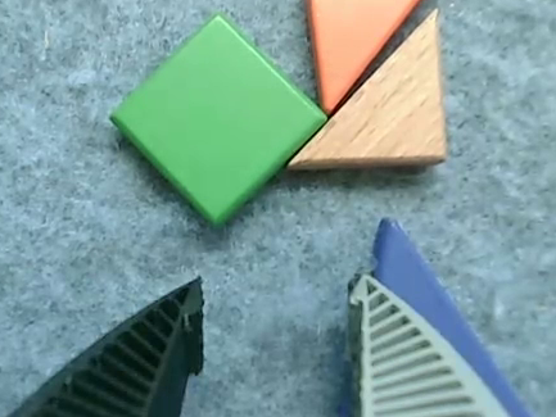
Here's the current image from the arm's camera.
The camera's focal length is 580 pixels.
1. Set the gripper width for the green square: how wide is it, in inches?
approximately 1.3 inches
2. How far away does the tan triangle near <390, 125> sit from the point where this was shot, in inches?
approximately 5.0 inches
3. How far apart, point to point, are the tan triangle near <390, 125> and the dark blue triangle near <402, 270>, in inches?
approximately 1.2 inches
